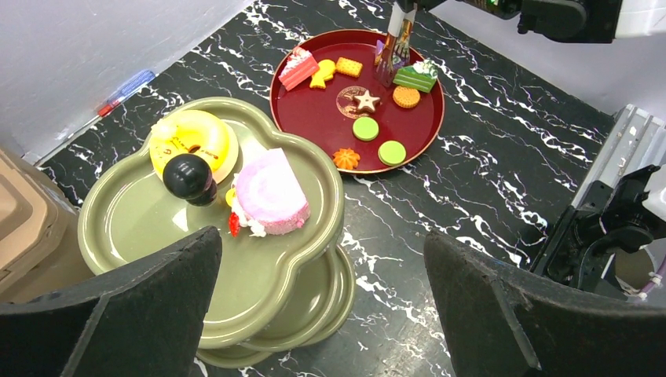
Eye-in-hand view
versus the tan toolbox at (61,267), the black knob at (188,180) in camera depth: closer
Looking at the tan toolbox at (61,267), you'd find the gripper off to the right in this shot.
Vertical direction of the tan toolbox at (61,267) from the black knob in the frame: down
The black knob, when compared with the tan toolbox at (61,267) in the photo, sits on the right.
